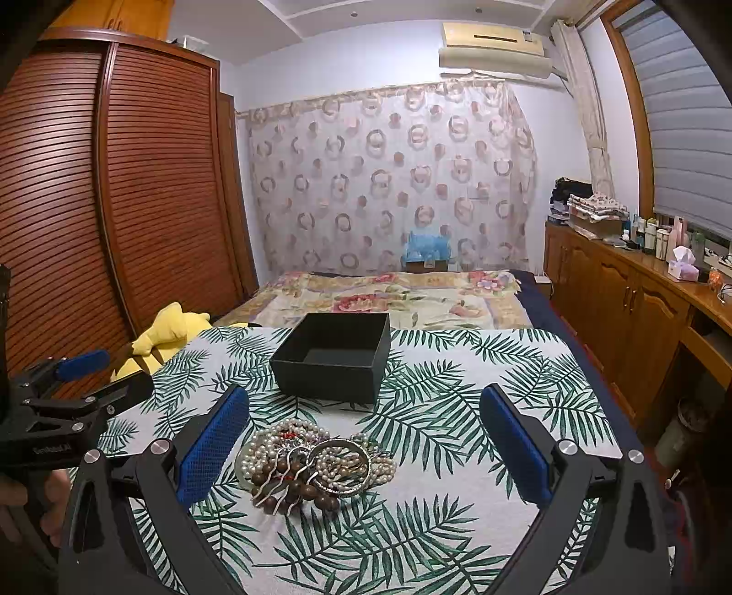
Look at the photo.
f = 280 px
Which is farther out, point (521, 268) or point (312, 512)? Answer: Point (521, 268).
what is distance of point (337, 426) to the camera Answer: 0.29 m.
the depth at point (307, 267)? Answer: 2.38 m.
